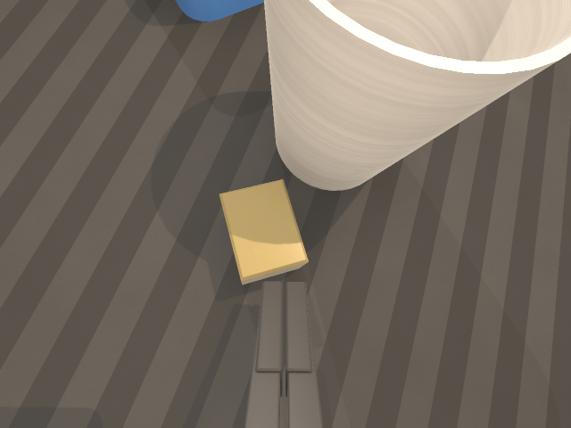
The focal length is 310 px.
Depth-wise, of the cup at (x=391, y=87) and the spot at (x=53, y=178), the nearer is the cup at (x=391, y=87).
Depth-wise, of the block at (x=263, y=231) and the spot at (x=426, y=137), the nearer is the spot at (x=426, y=137).
Depth-wise, of the spot at (x=290, y=138) and the spot at (x=70, y=52), the nearer is the spot at (x=290, y=138).
Depth-wise, of the spot at (x=177, y=9) and the spot at (x=287, y=226), the nearer is the spot at (x=287, y=226).
The distance from the camera to the spot at (x=551, y=4) is 8.9 centimetres.
The actual distance between the cup at (x=391, y=87) and the block at (x=263, y=231) is close to 7.5 centimetres.
The direct distance between the spot at (x=290, y=138) and the spot at (x=551, y=4) works out to 8.9 centimetres.
The straight-line distance between the spot at (x=53, y=178) and the spot at (x=426, y=137) is 16.6 centimetres.
